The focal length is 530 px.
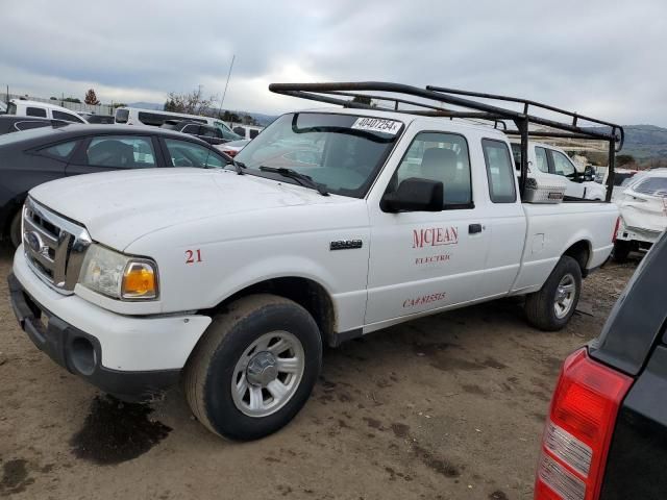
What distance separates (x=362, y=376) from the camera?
12.9ft

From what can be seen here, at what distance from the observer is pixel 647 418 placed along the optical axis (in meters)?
1.21

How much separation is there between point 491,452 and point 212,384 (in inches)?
67.1

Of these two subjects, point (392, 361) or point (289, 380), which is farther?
point (392, 361)

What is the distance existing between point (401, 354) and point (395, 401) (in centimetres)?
85

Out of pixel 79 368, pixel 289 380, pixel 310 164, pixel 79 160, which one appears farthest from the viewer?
pixel 79 160

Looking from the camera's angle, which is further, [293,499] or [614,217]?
[614,217]

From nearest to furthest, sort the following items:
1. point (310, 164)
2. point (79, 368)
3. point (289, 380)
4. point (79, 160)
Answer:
1. point (79, 368)
2. point (289, 380)
3. point (310, 164)
4. point (79, 160)

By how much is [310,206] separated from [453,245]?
1.30 meters

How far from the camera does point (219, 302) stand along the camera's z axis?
2646 millimetres

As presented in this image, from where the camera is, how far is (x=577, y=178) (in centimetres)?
1384

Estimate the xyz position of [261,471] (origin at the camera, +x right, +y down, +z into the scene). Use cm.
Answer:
(-37, 114, 274)

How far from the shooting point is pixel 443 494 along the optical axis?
108 inches

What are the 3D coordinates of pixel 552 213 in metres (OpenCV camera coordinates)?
(2.00, -0.34, 4.85)

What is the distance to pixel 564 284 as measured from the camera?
17.9 ft

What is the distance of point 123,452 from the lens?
2787 millimetres

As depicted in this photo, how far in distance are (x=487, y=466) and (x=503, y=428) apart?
1.64 feet

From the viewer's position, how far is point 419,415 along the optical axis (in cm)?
348

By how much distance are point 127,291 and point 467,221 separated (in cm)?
248

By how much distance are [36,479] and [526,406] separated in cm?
306

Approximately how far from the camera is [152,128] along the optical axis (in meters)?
6.31

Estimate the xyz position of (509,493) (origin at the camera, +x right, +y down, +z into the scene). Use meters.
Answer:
(0.93, 1.29, 2.81)

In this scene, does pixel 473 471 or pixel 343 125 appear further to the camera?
pixel 343 125
